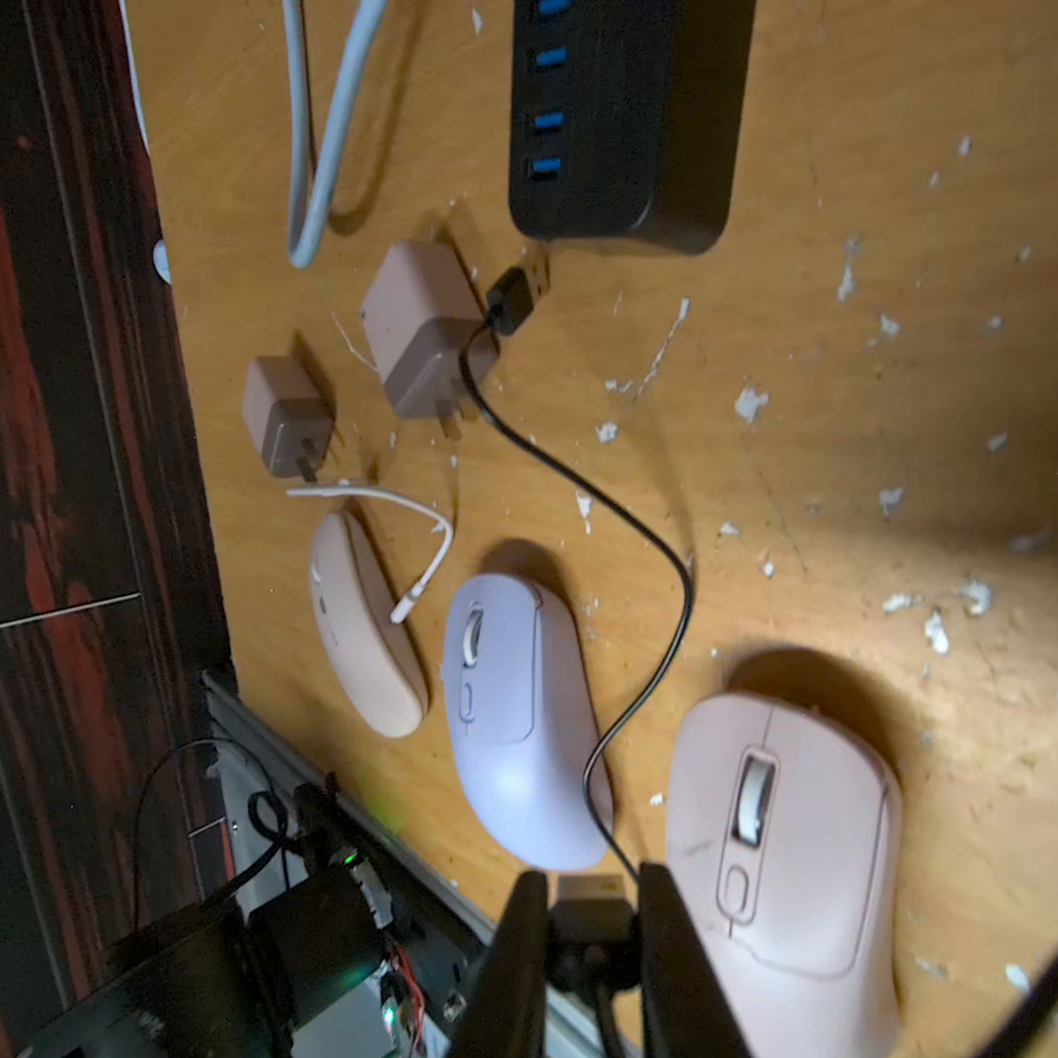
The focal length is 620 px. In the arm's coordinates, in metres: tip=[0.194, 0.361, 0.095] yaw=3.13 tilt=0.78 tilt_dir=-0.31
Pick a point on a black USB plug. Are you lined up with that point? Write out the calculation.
Black USB plug: pixel (586, 920)
Spot straight below the gripper: (812, 723)
Offset right in the image ≈ 0.002 m
Offset up in the image ≈ 0.004 m
Image right, in the arm's axes = (cos(yaw), sin(yaw)) = (cos(3.13), sin(3.13)) = (-1.000, 0.012)
Image up, in the arm's axes = (-sin(yaw), cos(yaw)) = (-0.012, -1.000)
Move = offset right × image right + offset up × image up = 0.002 × (-1.000, 0.012) + 0.004 × (-0.012, -1.000) = (-0.002, -0.004) m
Target = tip + move = (0.194, 0.361) + (-0.002, -0.004) = (0.192, 0.357) m
Length of the move = √((-0.002)² + (-0.004)²) = 0.004 m
Lined up (within 0.02 m)? 0.004 < 0.02, so yes
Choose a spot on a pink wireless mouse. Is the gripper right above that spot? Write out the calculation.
Pink wireless mouse: pixel (784, 892)
Spot straight below the gripper: (812, 723)
Offset right in the image ≈ 0.002 m
Offset up in the image ≈ -0.034 m
Image right, in the arm's axes = (cos(yaw), sin(yaw)) = (cos(3.13), sin(3.13)) = (-1.000, 0.012)
Image up, in the arm's axes = (-sin(yaw), cos(yaw)) = (-0.012, -1.000)
Move = offset right × image right + offset up × image up = 0.002 × (-1.000, 0.012) + (-0.034) × (-0.012, -1.000) = (-0.002, 0.034) m
Target = tip + move = (0.194, 0.361) + (-0.002, 0.034) = (0.192, 0.395) m
Length of the move = √((-0.002)² + 0.034²) = 0.034 m
Lined up (within 0.02 m)? 0.034 ≥ 0.02, so no
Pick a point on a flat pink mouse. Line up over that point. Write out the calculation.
Flat pink mouse: pixel (364, 634)
Spot straight below the gripper: (812, 723)
Offset right in the image ≈ -0.208 m
Offset up in the image ≈ -0.035 m (measured in the arm's xy plane; from this camera angle, the point appears above the landing spot)
Image right, in the arm's axes = (cos(yaw), sin(yaw)) = (cos(3.13), sin(3.13)) = (-1.000, 0.012)
Image up, in the arm's axes = (-sin(yaw), cos(yaw)) = (-0.012, -1.000)
Move = offset right × image right + offset up × image up = -0.208 × (-1.000, 0.012) + (-0.035) × (-0.012, -1.000) = (0.208, 0.033) m
Target = tip + move = (0.194, 0.361) + (0.208, 0.033) = (0.402, 0.394) m
Length of the move = √(0.208² + 0.033²) = 0.211 m
Already lined up (within 0.02 m)? 0.211 ≥ 0.02, so no
